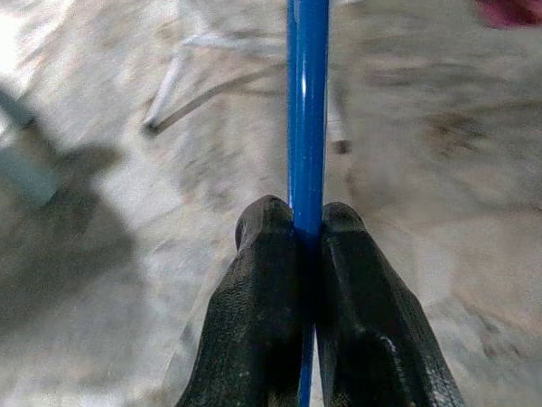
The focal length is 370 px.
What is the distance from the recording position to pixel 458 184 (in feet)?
2.882

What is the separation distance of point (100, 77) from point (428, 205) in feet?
2.976

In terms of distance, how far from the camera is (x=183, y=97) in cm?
95.7

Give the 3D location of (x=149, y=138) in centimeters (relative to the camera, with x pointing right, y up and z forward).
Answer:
(-30.3, 16.1, 90.4)

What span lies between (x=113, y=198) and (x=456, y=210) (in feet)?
2.635

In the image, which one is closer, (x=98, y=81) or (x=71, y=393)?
(x=71, y=393)

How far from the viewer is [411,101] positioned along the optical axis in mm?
965

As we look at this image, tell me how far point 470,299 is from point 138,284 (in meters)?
0.714

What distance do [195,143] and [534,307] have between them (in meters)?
0.845

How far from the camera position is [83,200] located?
853 millimetres

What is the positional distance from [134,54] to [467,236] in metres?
0.982

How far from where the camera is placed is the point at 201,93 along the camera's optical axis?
0.962m

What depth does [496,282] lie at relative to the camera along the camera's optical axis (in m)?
0.805

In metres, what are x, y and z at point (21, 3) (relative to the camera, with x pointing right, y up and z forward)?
(-0.761, 0.610, 1.096)

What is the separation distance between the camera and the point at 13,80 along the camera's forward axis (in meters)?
0.965

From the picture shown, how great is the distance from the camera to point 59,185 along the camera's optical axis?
2.829 feet

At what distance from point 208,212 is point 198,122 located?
0.245 metres

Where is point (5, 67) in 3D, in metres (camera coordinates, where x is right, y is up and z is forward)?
(-0.726, 0.372, 0.984)

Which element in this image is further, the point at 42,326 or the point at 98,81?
the point at 98,81

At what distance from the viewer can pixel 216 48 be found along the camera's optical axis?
3.374 feet

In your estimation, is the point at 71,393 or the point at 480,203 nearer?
the point at 71,393
